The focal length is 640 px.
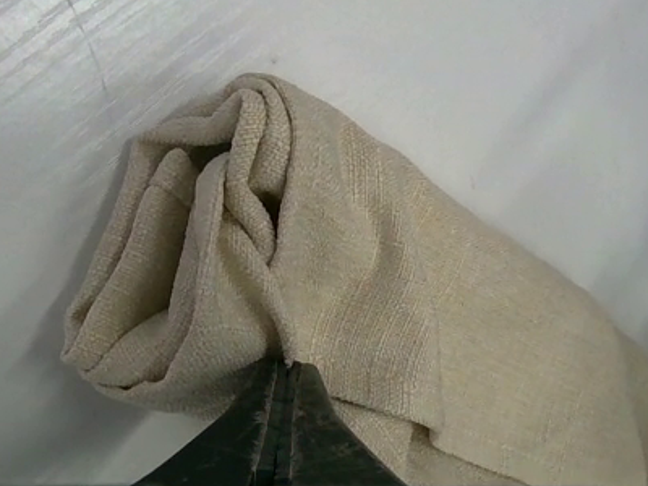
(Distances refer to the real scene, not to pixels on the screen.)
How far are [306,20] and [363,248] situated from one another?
0.208 ft

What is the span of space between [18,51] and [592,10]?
7.75 inches

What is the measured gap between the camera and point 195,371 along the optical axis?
12.8 cm

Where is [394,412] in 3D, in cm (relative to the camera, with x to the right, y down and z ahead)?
(1.8, 4.3, 15.8)

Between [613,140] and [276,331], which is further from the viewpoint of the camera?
[613,140]

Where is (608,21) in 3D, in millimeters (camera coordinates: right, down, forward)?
(106, -82, 245)

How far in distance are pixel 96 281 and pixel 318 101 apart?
2.57 inches

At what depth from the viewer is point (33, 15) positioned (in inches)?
5.28

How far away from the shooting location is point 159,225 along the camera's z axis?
138 mm

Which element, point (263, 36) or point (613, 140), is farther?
point (613, 140)

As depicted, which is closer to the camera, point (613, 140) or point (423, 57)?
point (423, 57)

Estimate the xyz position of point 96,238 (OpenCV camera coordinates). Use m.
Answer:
(-0.053, -0.001, 0.146)

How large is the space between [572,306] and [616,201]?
0.063 meters

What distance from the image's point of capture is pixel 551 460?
21.3 cm

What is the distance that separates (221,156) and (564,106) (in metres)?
0.151

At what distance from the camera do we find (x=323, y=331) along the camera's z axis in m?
0.154

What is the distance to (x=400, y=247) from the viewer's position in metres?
0.160

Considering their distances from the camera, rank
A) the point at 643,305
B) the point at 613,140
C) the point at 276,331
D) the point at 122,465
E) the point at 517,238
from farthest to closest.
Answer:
the point at 643,305, the point at 613,140, the point at 517,238, the point at 122,465, the point at 276,331

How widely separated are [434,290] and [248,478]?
0.121m

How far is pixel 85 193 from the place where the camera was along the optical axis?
0.144m

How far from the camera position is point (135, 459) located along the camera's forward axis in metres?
0.157

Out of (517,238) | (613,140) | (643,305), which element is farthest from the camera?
(643,305)

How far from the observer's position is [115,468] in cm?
15.5
